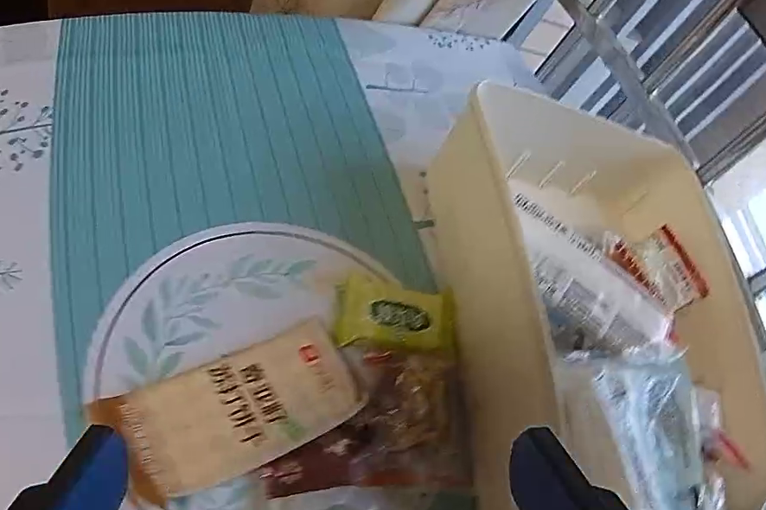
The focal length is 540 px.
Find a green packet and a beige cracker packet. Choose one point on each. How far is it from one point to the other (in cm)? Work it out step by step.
Green packet: at (386, 315), depth ≈ 29.8 cm
Beige cracker packet: at (203, 428), depth ≈ 24.3 cm
Difference across the image ≈ 10.6 cm
Depth difference = 29.8 − 24.3 = 5.5 cm
Distance = √(difference across the image² + depth difference²) = √(10.6² + 5.5²) = 11.9 cm
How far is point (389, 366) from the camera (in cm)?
27.7
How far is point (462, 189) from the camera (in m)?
0.314
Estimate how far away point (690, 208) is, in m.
0.366
